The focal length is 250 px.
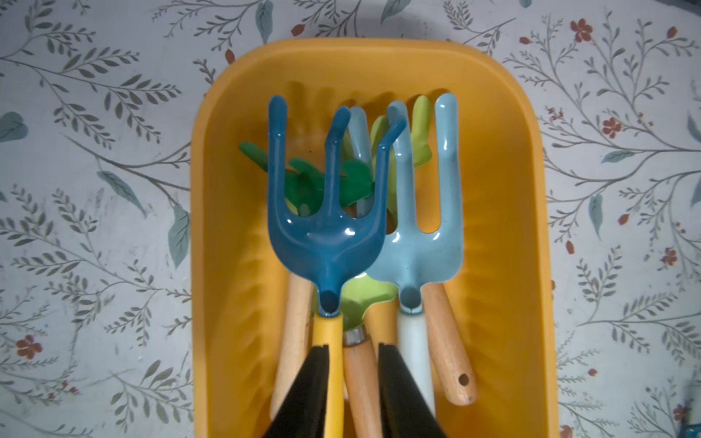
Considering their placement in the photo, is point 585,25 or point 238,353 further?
point 585,25

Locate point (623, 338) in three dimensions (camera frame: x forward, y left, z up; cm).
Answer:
(19.1, -21.4, -8.8)

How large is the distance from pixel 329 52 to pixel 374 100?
0.04m

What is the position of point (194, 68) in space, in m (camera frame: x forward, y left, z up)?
(0.173, 0.109, 0.099)

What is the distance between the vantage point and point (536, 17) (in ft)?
0.63

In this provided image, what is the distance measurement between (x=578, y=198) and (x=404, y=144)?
0.508 feet

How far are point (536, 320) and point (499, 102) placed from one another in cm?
10.6

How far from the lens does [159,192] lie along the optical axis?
0.554ft

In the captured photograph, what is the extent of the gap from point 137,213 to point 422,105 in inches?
7.89

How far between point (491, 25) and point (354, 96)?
0.13 metres

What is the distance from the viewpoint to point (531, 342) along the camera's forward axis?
128 millimetres

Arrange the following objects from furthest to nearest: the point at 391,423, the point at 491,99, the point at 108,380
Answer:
the point at 108,380, the point at 491,99, the point at 391,423

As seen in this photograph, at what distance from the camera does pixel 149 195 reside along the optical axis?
6.62 inches

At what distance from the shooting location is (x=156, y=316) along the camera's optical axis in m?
0.17

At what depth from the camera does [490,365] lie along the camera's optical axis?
0.513 ft

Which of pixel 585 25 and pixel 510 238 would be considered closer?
pixel 510 238

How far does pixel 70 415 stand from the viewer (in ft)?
0.52

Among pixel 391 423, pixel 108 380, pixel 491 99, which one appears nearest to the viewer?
pixel 391 423

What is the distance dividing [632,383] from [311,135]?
0.30 meters

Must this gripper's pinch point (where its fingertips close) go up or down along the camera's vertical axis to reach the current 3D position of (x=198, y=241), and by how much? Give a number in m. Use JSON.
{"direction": "up", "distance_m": 0.041}

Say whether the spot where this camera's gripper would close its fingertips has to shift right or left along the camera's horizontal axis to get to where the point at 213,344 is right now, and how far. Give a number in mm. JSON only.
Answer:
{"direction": "left", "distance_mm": 64}

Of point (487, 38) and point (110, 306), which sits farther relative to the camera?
point (487, 38)

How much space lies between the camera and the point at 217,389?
11.6cm

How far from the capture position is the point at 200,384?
0.11 meters

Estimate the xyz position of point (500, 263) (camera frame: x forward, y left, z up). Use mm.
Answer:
(146, -90, -25)

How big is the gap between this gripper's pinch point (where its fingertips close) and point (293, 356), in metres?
0.07

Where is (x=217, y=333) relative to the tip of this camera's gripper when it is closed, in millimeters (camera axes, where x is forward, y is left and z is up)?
(24, 64, -2)
